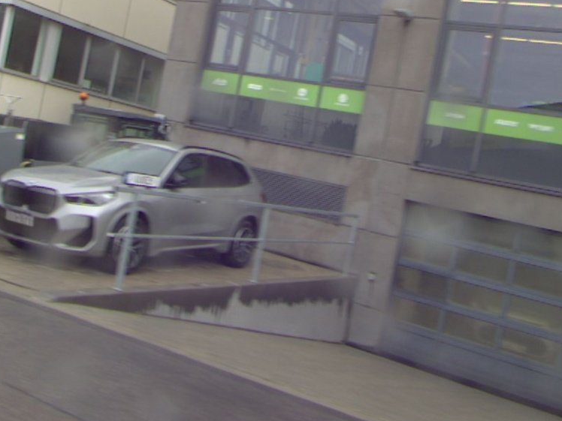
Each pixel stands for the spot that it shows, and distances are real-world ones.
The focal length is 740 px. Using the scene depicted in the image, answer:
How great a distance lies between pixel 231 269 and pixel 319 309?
159 cm

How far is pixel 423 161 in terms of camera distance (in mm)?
12405

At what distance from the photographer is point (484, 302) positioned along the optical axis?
467 inches

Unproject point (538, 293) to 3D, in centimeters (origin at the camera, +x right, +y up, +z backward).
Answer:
(386, -120, -1142)

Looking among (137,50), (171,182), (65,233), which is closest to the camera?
(65,233)

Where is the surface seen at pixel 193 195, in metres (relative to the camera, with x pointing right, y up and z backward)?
(-1.15, 0.20, -9.74)

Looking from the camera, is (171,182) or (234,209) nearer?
(171,182)

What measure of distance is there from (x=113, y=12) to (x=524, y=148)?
42.0 feet

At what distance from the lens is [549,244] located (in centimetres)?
1137

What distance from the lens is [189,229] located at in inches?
384

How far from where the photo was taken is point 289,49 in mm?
18485

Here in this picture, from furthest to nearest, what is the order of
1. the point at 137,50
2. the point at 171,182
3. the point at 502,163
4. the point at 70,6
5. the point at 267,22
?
1. the point at 267,22
2. the point at 137,50
3. the point at 70,6
4. the point at 502,163
5. the point at 171,182

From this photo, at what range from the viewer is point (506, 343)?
12636mm

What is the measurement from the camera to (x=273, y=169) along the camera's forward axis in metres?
13.5

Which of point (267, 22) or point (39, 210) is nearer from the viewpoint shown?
point (39, 210)

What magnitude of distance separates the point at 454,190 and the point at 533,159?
128 cm

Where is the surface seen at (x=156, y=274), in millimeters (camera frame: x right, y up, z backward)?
(-1558, -759, -9237)

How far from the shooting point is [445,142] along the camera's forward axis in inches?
483

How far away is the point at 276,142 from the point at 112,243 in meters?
5.68

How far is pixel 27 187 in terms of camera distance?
8350mm

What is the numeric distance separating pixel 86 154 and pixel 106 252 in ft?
7.33

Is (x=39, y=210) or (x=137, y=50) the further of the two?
(x=137, y=50)

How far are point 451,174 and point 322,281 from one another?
8.74 ft
